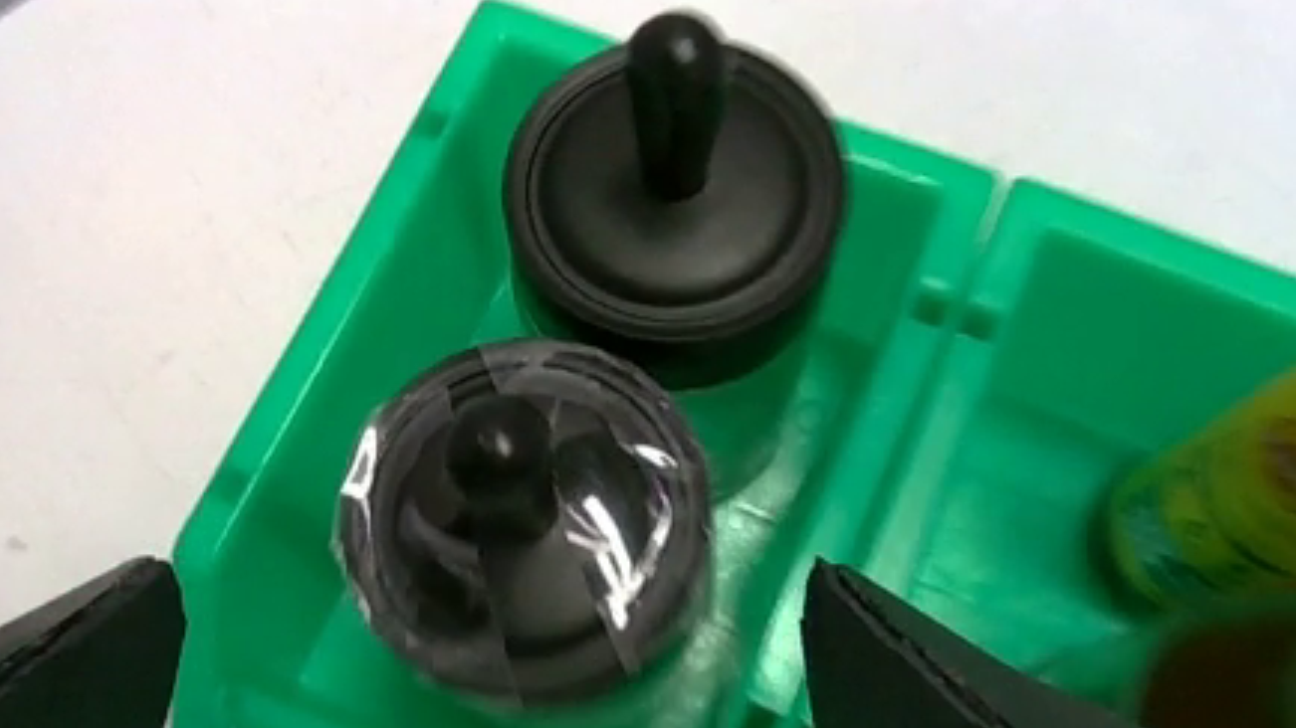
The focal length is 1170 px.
The estimated width of the plain black-lidded jar near (670, 192) is 0.062 m.
Ranking the wrapped black-lidded jar near (521, 523) and the green bin by depth, the farther comes out as the green bin.
The wrapped black-lidded jar near (521, 523) lies at a distance from the slim bottle near (1252, 478) of about 0.142 m.
In camera coordinates, the plain black-lidded jar near (670, 192) has a depth of 0.195 m.
